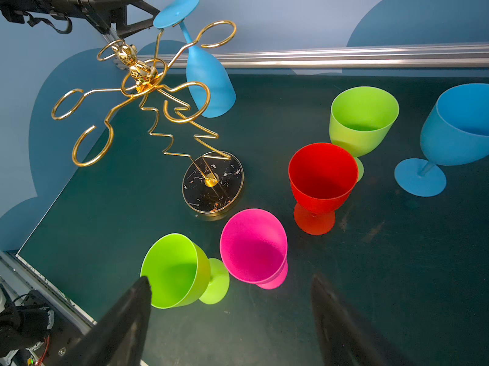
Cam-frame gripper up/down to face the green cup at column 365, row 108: Up
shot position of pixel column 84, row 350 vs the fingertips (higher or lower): Lower
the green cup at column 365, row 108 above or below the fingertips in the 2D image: Above
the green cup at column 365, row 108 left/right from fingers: Right 23.2 cm
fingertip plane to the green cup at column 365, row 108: 27.7 cm
